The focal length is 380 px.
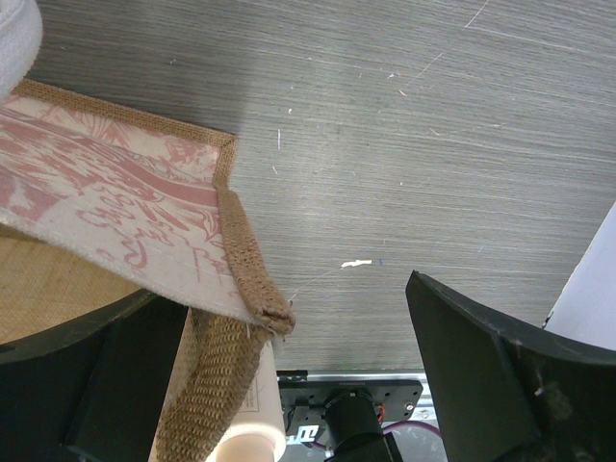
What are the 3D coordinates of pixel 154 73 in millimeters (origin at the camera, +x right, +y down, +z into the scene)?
(-109, -119, 276)

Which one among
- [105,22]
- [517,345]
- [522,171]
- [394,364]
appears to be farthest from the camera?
[394,364]

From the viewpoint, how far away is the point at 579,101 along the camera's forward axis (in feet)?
1.15

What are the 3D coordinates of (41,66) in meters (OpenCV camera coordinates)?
(-0.182, -0.118, 0.261)

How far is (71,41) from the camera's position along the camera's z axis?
258 millimetres

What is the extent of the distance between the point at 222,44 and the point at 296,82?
61mm

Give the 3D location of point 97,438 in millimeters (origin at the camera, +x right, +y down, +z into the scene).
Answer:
(-48, 47, 87)

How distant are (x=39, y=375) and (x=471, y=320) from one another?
0.09 meters

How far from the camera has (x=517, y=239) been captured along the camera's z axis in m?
0.41

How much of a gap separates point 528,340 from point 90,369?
9.6 centimetres

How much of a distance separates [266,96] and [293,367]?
30.0cm

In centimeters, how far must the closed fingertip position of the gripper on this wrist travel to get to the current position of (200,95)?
20.2

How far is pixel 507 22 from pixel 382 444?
1.310 ft

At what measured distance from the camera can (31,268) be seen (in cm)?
29.0

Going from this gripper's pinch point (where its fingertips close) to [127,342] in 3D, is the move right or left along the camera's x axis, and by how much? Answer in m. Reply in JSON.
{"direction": "left", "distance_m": 0.045}

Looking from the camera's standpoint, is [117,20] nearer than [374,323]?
Yes

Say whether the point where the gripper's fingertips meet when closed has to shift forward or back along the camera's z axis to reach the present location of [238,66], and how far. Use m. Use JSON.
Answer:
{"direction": "forward", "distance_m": 0.135}

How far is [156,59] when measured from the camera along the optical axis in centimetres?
27.2

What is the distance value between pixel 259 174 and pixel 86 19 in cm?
16.2

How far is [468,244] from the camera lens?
1.325 ft

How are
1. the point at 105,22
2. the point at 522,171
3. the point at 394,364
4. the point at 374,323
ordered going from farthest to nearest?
1. the point at 394,364
2. the point at 374,323
3. the point at 522,171
4. the point at 105,22

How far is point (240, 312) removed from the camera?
0.10 metres

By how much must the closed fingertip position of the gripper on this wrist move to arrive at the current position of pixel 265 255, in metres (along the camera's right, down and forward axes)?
(-0.034, 0.002, 0.214)

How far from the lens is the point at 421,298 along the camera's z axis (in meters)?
0.13

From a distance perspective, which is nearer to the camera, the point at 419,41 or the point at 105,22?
the point at 105,22

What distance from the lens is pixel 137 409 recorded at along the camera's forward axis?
4.17 inches
